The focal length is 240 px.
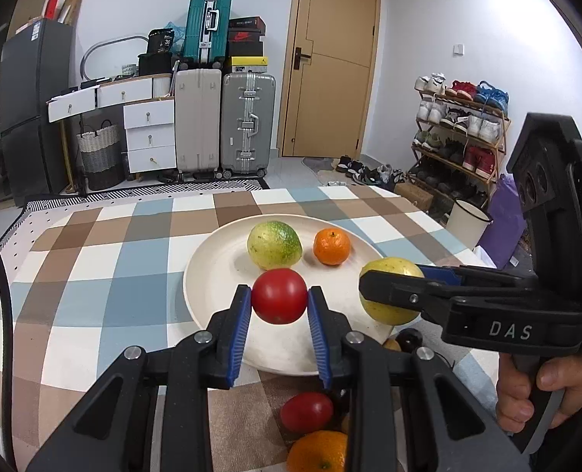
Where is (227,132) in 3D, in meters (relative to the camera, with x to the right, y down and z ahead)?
(-0.402, -0.668, 1.384)

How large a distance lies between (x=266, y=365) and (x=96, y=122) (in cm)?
216.5

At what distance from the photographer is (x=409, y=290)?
0.114 m

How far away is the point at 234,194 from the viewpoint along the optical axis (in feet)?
1.239

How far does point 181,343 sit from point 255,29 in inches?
71.96

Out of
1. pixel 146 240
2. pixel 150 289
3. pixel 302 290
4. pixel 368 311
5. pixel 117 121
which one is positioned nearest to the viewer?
pixel 302 290

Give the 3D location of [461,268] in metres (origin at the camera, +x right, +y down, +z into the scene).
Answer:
(0.135, 0.026, 0.150)

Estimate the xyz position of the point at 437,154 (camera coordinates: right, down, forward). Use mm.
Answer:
(982, -533, 1280)

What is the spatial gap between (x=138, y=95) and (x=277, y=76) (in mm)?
1150

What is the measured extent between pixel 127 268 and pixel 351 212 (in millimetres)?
330

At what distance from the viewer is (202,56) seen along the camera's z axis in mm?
1069

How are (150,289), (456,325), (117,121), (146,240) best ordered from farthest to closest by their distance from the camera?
(117,121)
(146,240)
(150,289)
(456,325)

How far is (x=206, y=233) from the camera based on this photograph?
28.2 centimetres

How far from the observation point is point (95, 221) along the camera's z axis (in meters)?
0.265

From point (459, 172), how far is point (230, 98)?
5.183ft

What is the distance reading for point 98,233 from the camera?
245 mm

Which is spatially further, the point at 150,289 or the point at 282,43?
the point at 282,43

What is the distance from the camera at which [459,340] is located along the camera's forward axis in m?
0.073

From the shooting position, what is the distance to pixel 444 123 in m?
1.105

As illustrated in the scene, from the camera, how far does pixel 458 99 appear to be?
979 mm

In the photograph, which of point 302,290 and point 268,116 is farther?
point 268,116

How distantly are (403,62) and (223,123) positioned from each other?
1699 millimetres

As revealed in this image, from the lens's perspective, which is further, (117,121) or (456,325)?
(117,121)
